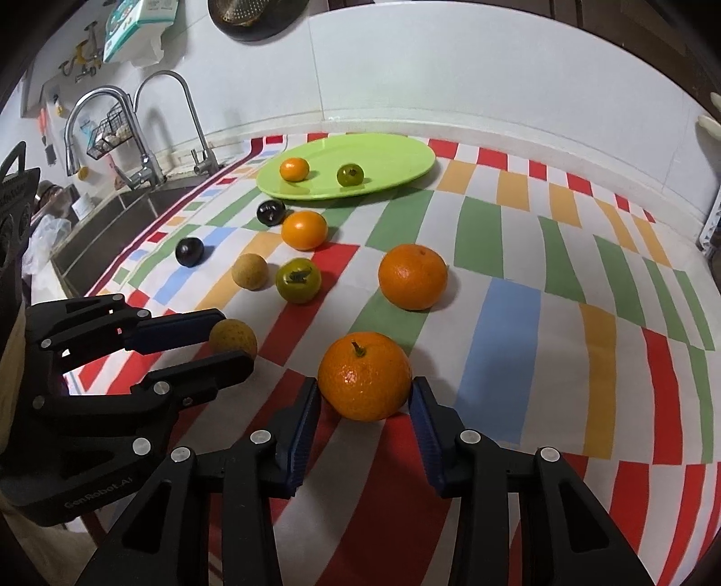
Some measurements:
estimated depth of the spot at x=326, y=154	35 centimeters
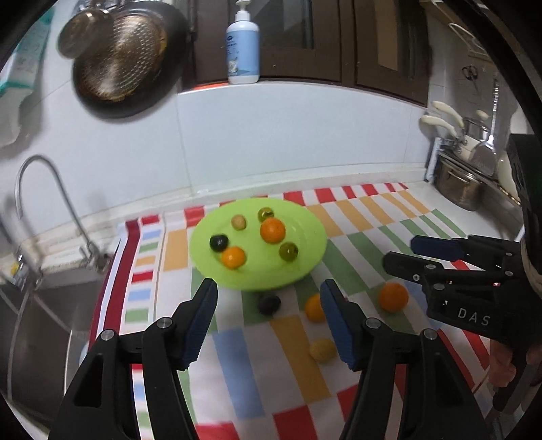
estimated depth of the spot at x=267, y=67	34 centimeters
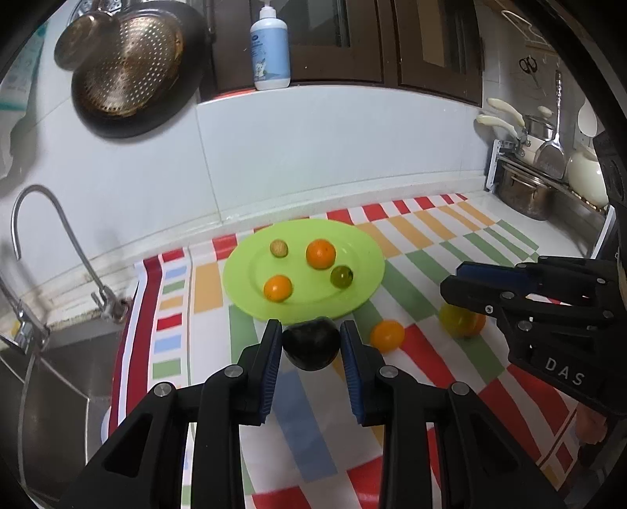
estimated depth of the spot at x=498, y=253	33 centimeters
